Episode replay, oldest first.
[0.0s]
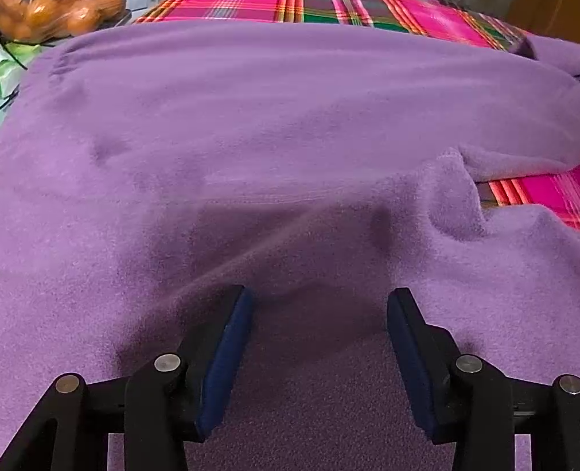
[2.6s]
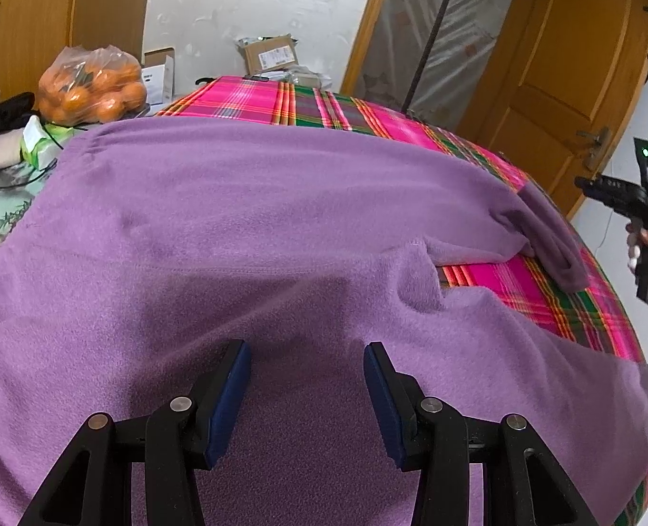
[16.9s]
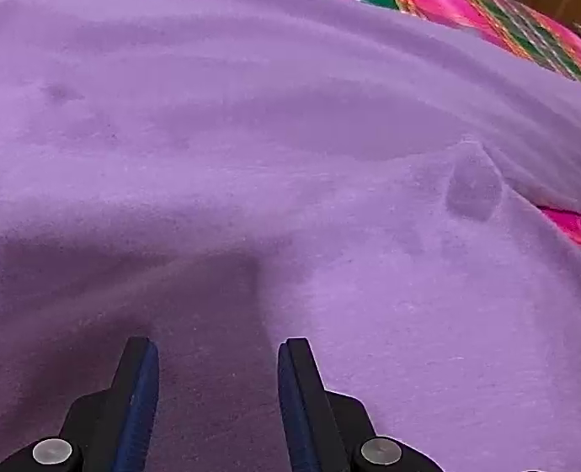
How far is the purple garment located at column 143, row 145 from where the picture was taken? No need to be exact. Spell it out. one hundred eighty-six millimetres
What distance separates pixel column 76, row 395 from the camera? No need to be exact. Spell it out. one hundred eighteen millimetres
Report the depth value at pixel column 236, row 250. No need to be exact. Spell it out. one hundred fifty-eight millimetres
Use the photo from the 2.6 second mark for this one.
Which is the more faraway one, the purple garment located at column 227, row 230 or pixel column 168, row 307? the purple garment located at column 227, row 230
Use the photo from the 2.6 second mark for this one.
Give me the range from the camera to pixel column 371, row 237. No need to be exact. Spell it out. two hundred millimetres
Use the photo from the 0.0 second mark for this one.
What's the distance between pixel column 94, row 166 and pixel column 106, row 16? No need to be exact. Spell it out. six hundred thirty-three millimetres
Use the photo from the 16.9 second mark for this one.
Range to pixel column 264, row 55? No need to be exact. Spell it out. two hundred sixty-four millimetres
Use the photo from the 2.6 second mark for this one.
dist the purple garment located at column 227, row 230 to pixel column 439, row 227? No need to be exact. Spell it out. one hundred seventy-one millimetres
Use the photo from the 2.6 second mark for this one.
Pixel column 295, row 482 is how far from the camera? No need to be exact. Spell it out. eighty-nine millimetres
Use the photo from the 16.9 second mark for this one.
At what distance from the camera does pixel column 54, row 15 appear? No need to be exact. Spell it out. two hundred twenty-two millimetres
